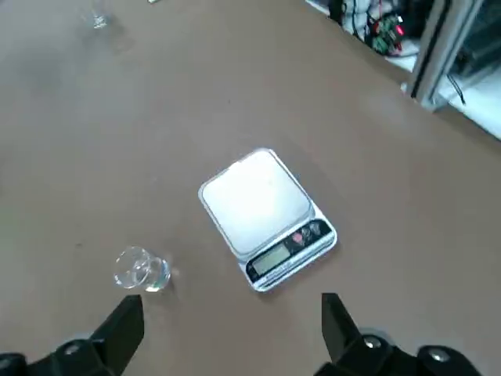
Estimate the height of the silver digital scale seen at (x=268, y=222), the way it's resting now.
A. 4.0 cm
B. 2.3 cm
A
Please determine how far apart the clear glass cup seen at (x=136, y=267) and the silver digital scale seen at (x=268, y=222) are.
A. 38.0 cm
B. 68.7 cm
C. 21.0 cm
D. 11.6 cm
C
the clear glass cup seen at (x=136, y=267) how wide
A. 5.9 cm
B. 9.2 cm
A
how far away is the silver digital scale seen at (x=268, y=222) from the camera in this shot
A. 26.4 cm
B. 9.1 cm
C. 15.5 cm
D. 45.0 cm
D
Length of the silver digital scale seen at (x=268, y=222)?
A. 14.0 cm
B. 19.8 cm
B
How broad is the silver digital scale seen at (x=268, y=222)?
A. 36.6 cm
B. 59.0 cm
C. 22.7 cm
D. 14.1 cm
D
